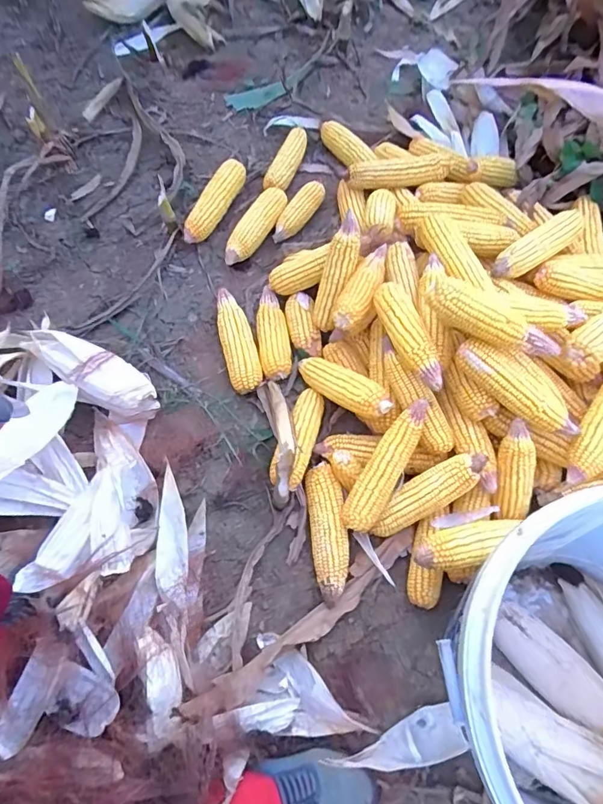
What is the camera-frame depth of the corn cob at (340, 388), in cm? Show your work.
Edges: (301, 361), (390, 411)
True size parallel to the image plane ~ 15.5 cm
Size in pixels = sqrt((390 - 301)**2 + (411 - 361)**2) = 102 px
Focal length ~ 470 px
Distance = focal length * true size / size in pixels = 470 * 15.5 / 102 = 71.4 cm
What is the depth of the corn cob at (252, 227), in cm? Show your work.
Edges: (281, 189), (226, 265)
True size parallel to the image plane ~ 18.0 cm
Size in pixels = sqrt((281 - 226)**2 + (265 - 189)**2) = 94 px
Distance = focal length * true size / size in pixels = 470 * 18.0 / 94 = 90.0 cm
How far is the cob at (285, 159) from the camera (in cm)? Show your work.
Edges: (299, 127), (265, 189)
True size parallel to the image plane ~ 14.8 cm
Size in pixels = sqrt((299 - 265)**2 + (189 - 127)**2) = 71 px
Distance = focal length * true size / size in pixels = 470 * 14.8 / 71 = 98.0 cm
